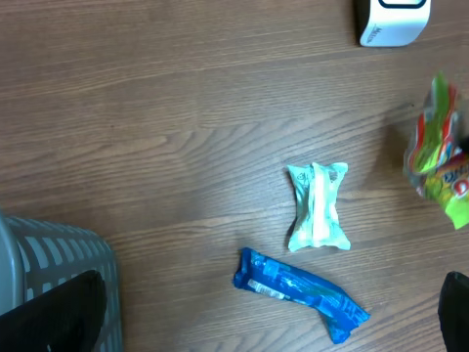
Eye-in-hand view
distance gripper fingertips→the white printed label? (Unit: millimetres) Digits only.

325

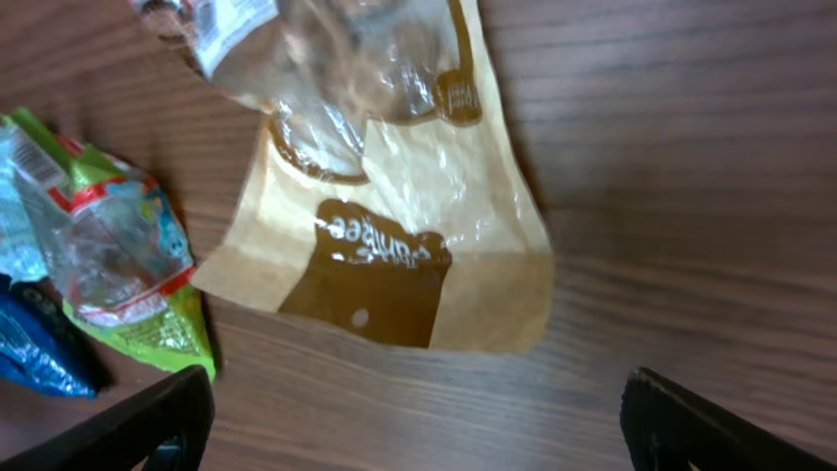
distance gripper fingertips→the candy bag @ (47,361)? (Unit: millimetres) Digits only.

391

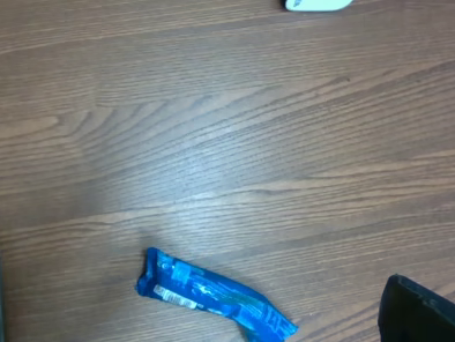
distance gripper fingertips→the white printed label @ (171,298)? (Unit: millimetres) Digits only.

327

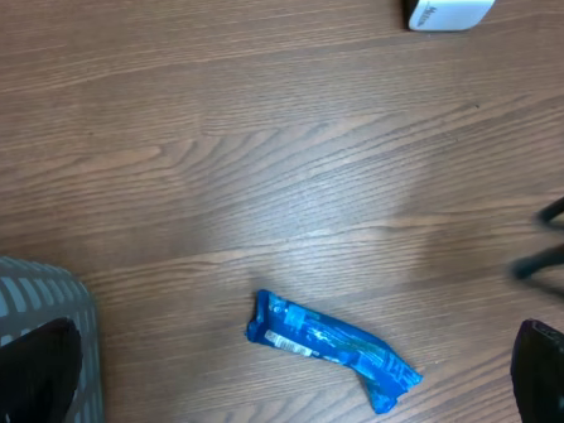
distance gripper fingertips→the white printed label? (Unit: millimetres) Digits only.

326

